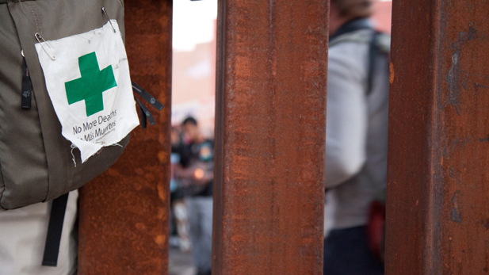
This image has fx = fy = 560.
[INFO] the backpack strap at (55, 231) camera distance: 0.836 m
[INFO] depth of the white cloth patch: 0.749 m
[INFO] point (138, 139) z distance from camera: 0.895 m
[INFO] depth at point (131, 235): 0.887 m
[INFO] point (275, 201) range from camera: 0.786 m
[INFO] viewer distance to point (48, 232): 0.831 m
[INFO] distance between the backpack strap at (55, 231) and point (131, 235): 0.116 m
